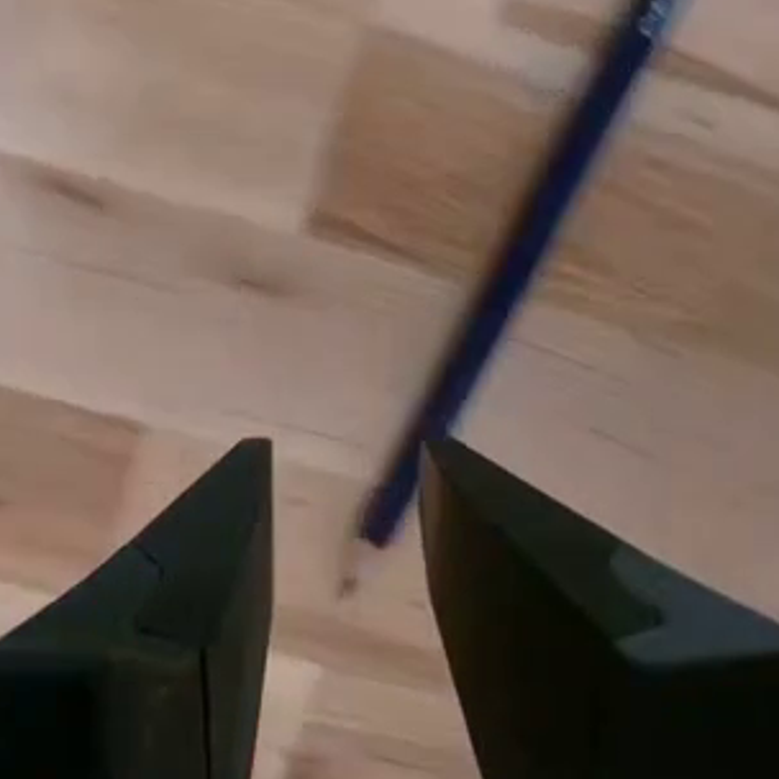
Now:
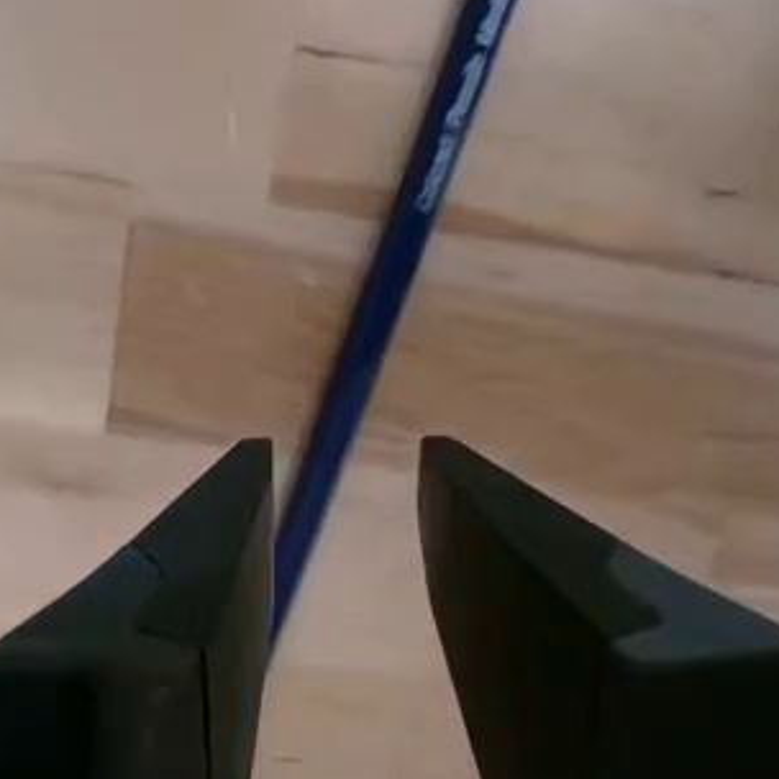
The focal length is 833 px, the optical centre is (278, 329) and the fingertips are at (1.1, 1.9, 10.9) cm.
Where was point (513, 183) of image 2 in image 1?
[729, 32]
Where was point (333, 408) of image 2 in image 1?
[523, 237]
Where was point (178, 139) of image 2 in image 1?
out of view
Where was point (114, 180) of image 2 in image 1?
out of view
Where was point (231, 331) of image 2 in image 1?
[438, 148]
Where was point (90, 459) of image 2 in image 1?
[283, 260]
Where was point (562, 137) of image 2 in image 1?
out of view
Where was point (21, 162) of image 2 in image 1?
out of view
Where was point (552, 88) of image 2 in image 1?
out of view
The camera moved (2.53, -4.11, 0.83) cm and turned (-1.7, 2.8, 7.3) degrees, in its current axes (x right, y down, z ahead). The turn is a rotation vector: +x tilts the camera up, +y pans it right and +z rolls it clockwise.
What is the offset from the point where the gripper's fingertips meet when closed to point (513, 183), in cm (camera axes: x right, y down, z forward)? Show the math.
Match in image 1: (729, 32)
Lens distortion: small
Without the rotation = (729, 32) rotated by (1.7, -2.8, -7.3) degrees = (641, -41)
Shift in y = -41 - 183 = -224 px
Pixels from centre = -41 - 329 = -370 px
Depth = (focal length * move down - pixels from centre * move ahead) / shift = (833 * (-4.11) - (-370) * 0.83) / (-224) = (-3423.63 - (-307.1)) / (-224) = -3116.53 / (-224) = 13.9 cm
Right of the camera = (x - centre x) * depth / focal length = (513 - 278) * 13.9 / 833 = 3.9 cm
Down from the camera = (y - centre y) * depth / focal length = (183 - 329) * 13.9 / 833 = -2.4 cm
From the fingertips = (right, down, depth) - fingertips = (3.9, -2.4, 13.9) - (1.1, 1.9, 10.9) = (2.8, -4.3, 3.0) cm
If I closed now, would that point be between the fingertips? no
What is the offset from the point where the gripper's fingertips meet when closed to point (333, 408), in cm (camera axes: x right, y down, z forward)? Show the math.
Match in image 1: (523, 237)
Lens distortion: small
Without the rotation = (523, 237) rotated by (1.7, -2.8, -7.3) degrees = (465, 186)
Shift in y = 186 - 408 = -222 px
Pixels from centre = 186 - 329 = -143 px
Depth = (focal length * move down - pixels from centre * move ahead) / shift = (833 * (-4.11) - (-143) * 0.83) / (-222) = (-3423.63 - (-118.69)) / (-222) = -3304.94 / (-222) = 14.9 cm
Right of the camera = (x - centre x) * depth / focal length = (333 - 278) * 14.9 / 833 = 1.0 cm
Down from the camera = (y - centre y) * depth / focal length = (408 - 329) * 14.9 / 833 = 1.4 cm
From the fingertips = (right, down, depth) - fingertips = (1.0, 1.4, 14.9) - (1.1, 1.9, 10.9) = (-0.1, -0.5, 4.0) cm
If I closed now, would that point be between the fingertips? no
